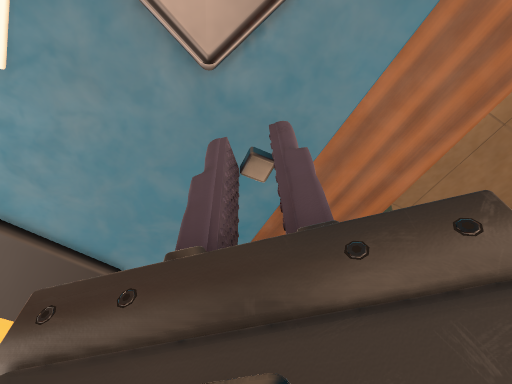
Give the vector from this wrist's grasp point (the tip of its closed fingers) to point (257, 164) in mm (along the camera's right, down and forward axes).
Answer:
(2, 9, -3)

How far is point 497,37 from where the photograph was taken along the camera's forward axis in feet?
0.961

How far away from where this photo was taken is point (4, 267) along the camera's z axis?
442mm

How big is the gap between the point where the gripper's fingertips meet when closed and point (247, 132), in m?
0.195

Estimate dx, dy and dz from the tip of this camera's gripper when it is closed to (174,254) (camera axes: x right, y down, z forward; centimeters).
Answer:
(-2.2, 4.1, -6.5)

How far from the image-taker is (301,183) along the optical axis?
100 mm

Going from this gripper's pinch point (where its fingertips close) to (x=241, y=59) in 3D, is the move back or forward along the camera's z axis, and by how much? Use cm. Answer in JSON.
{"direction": "forward", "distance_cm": 14.1}

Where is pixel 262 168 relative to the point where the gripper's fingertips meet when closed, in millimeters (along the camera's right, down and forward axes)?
(5, 11, -1)

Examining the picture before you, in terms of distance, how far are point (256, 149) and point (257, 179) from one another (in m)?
0.016

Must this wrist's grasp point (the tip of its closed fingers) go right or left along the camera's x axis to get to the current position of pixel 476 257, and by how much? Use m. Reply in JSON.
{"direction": "right", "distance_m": 0.039}

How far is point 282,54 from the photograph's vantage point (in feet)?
0.953

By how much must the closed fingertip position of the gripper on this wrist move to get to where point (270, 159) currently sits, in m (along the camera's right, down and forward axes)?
(0.009, 0.007, -0.003)

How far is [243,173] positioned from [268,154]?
0.052 ft

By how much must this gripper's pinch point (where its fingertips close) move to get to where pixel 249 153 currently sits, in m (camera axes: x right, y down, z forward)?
(-0.002, 0.004, -0.005)

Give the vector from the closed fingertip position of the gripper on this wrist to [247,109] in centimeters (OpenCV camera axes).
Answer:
(-0.8, -6.7, 17.2)

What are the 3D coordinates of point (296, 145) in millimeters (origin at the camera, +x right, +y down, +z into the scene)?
(17, -20, 125)

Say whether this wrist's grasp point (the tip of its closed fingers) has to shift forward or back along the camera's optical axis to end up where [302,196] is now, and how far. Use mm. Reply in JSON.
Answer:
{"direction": "back", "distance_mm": 56}

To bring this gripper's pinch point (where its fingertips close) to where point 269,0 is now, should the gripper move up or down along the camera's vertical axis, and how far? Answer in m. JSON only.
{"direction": "up", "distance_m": 0.145}

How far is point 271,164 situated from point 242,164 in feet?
0.049

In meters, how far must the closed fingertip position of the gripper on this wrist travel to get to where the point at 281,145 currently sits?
0.030
